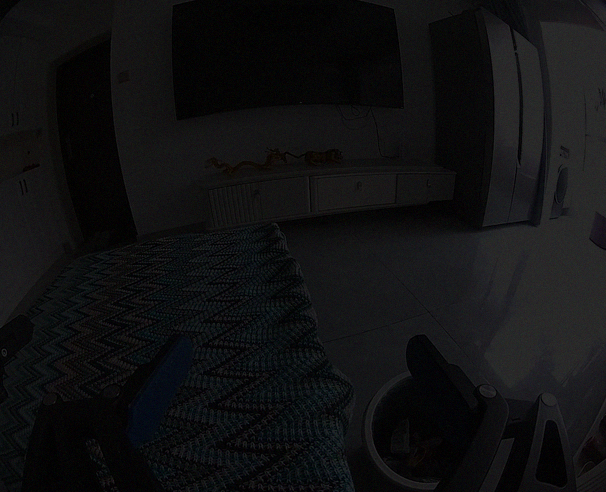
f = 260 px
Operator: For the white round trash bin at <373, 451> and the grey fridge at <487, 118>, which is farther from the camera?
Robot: the grey fridge
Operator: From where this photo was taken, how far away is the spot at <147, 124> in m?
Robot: about 1.3m
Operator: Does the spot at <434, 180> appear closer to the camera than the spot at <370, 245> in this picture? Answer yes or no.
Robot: no
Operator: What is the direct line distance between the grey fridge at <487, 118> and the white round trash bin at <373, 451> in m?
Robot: about 1.9m
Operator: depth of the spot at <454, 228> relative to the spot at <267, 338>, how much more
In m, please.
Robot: about 1.4m
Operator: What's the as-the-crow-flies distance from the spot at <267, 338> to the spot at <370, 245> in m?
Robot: about 1.3m
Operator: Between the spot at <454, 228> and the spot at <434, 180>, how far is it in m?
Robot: about 0.4m
